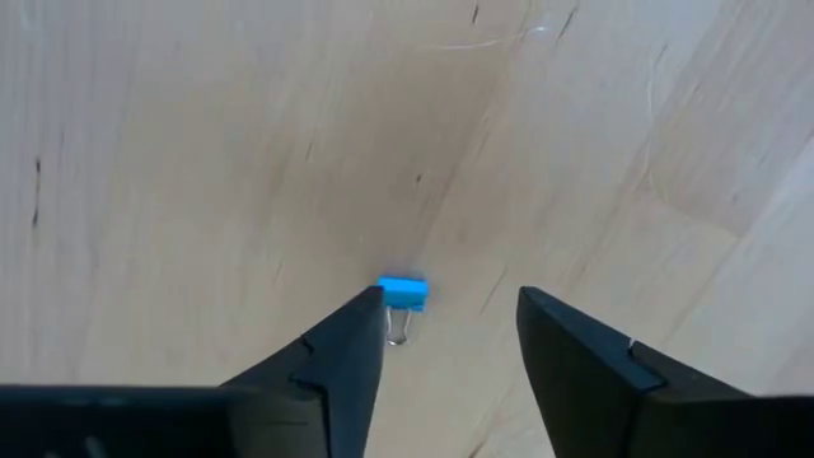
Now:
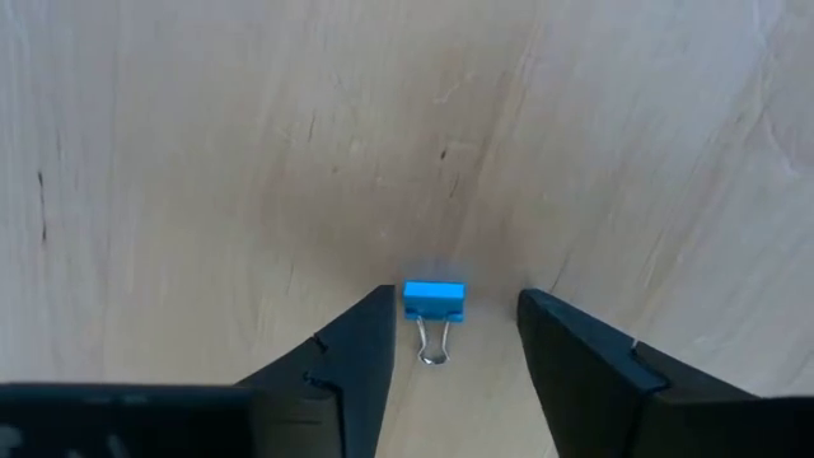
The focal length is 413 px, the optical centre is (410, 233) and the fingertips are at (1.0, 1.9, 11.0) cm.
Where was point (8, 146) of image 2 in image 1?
[7, 136]
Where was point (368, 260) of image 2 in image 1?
[348, 259]
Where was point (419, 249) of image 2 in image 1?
[392, 251]
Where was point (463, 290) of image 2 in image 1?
[426, 286]
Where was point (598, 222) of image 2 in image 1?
[531, 235]
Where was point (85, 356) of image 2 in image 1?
[62, 345]
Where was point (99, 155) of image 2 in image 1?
[99, 151]
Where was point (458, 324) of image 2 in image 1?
[420, 313]
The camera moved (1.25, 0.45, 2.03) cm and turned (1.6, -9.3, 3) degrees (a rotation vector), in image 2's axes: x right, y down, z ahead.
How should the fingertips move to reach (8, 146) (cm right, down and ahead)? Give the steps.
In image 1: (7, 136)
Lens distortion: small
Without the rotation = (7, 136) rotated by (-1.6, 9.3, -3) degrees = (119, 176)
Disparity in x = 119 − 8 = 111 px
Pixels from centre = 119 − 410 = -291 px
Depth = (focal length × move right − pixels from centre × move ahead) / disparity = (413 × 1.25 − (-291) × 2.03) / 111 = (516.25 − (-590.73)) / 111 = 1106.98 / 111 = 10.0 cm
Right of the camera ≈ -9.9 cm
Down from the camera ≈ -2.1 cm
Offset = (right, down, depth) − fingertips = (-9.9, -2.1, 10.0) − (1.0, 1.9, 11.0) = (-10.9, -4.0, -1.0) cm
Is that point where the fingertips would close? no
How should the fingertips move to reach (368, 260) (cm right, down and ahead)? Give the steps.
In image 1: (348, 259)
Lens distortion: small
Without the rotation = (348, 259) rotated by (-1.6, 9.3, -3) degrees = (417, 272)
Disparity in x = 417 − 368 = 49 px
Pixels from centre = 417 − 410 = 7 px
Depth = (focal length × move right − pixels from centre × move ahead) / disparity = (413 × 1.25 − 7 × 2.03) / 49 = (516.25 − 14.21) / 49 = 502.04 / 49 = 10.2 cm
Right of the camera = (x − centre x) × depth / focal length = (368 − 410) × 10.2 / 413 = -1.0 cm
Down from the camera = (y − centre y) × depth / focal length = (260 − 233) × 10.2 / 413 = 0.7 cm
Offset = (right, down, depth) − fingertips = (-1.0, 0.7, 10.2) − (1.0, 1.9, 11.0) = (-2.0, -1.2, -0.8) cm
Is that point where the fingertips would close? maybe
